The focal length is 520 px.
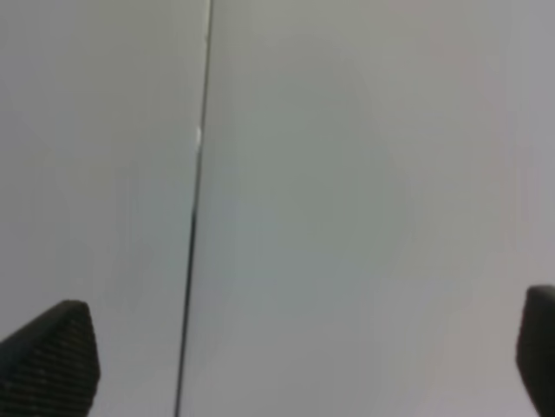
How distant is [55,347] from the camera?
0.100 metres

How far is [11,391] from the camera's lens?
8.6cm

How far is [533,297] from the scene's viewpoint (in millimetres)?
119

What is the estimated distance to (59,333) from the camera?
10.3 cm

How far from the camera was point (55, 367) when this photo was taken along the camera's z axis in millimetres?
100

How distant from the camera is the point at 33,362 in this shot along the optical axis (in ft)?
0.306

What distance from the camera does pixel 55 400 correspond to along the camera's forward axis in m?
0.100

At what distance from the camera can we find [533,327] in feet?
0.388
